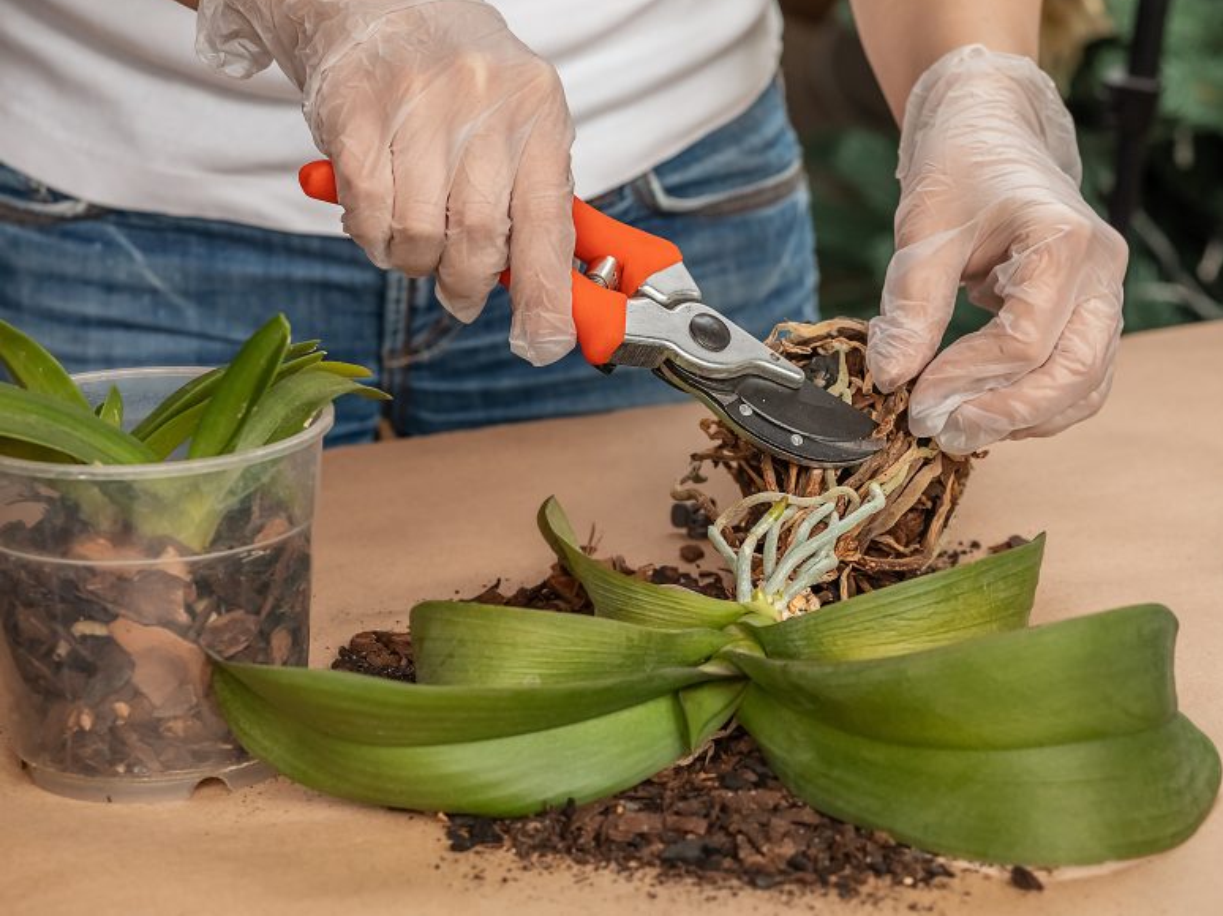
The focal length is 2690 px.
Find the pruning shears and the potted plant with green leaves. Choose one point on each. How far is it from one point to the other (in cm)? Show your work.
Pruning shears: at (686, 338), depth ≈ 78.3 cm
Potted plant with green leaves: at (781, 668), depth ≈ 71.0 cm
Offset in the image plane ≈ 9.2 cm
Depth offset = 78.3 - 71.0 = 7.3 cm
Total distance = √(offset in the image plane² + depth offset²) = √(9.2² + 7.3²) = 11.7 cm
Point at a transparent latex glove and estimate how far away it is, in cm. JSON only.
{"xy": [411, 106], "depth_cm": 78.2}
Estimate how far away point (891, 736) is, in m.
0.697
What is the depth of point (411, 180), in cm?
77.8
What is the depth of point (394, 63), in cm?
78.8
